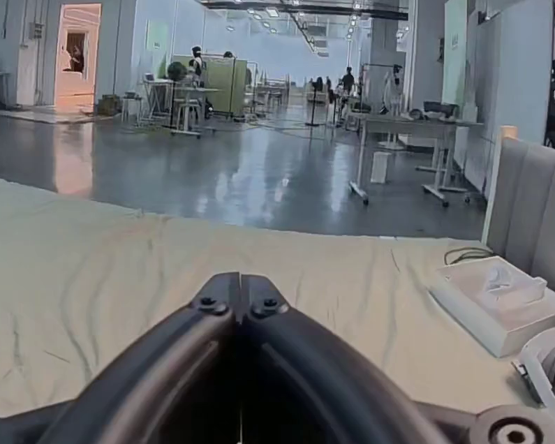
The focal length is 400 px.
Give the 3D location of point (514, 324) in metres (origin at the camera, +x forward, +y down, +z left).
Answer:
(0.691, 0.224, -0.454)

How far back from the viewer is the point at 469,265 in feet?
3.06

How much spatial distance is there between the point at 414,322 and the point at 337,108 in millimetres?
6308

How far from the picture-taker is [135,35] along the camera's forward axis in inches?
248.84

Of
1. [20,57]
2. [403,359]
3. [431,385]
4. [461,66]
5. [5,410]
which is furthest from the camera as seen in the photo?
[20,57]

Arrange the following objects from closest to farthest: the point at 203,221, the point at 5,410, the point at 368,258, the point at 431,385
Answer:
the point at 5,410
the point at 431,385
the point at 368,258
the point at 203,221

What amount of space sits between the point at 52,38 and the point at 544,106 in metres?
8.02

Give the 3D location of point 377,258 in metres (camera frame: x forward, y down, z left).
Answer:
(1.120, 0.111, -0.281)

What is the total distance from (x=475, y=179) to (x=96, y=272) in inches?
155.71

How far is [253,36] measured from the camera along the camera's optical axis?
22.208 feet

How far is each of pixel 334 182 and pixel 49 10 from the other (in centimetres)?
664.5

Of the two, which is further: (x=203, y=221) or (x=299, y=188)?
(x=299, y=188)

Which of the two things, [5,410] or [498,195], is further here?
[498,195]

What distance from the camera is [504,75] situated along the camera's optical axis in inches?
119.59

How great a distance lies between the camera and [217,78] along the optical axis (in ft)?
21.86

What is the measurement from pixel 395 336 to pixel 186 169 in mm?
3511

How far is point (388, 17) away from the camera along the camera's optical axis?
6.33m

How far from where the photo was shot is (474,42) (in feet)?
11.66

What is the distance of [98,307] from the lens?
2.414 ft

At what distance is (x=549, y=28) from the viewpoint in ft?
6.92

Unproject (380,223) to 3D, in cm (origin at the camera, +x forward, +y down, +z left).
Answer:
(289.4, 2.8, -75.0)

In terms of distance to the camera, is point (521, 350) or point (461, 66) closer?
point (521, 350)

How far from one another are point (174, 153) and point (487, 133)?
3522 mm
